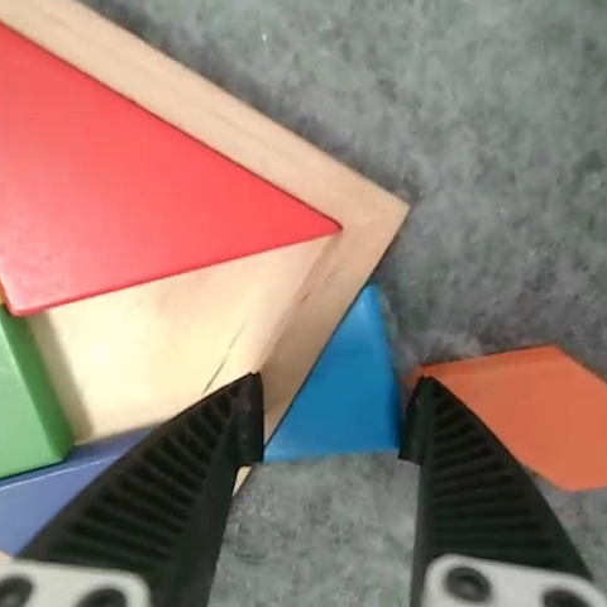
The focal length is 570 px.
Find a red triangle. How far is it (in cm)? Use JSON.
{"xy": [94, 199], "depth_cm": 11.2}
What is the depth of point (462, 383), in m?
0.124
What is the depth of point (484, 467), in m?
0.097
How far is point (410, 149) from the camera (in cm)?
12.0
